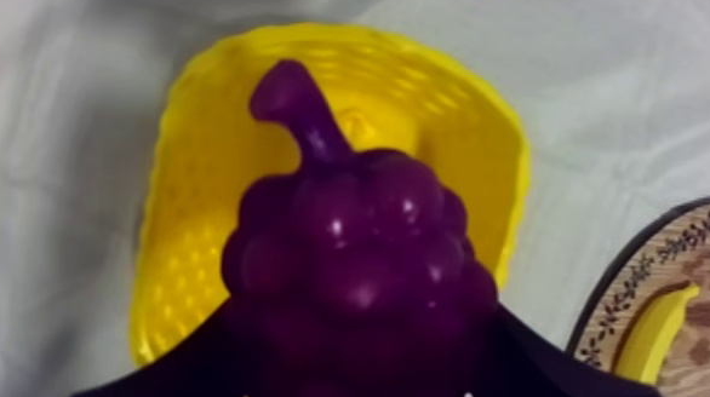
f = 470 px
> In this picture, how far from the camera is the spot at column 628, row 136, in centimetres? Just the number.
33.4
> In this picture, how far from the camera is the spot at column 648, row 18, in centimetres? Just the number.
32.6
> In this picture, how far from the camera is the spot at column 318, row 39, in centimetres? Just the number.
21.6
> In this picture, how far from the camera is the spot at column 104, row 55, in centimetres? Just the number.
31.1
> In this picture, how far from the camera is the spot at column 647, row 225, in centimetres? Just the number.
33.9
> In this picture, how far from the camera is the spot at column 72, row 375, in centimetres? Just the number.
33.6
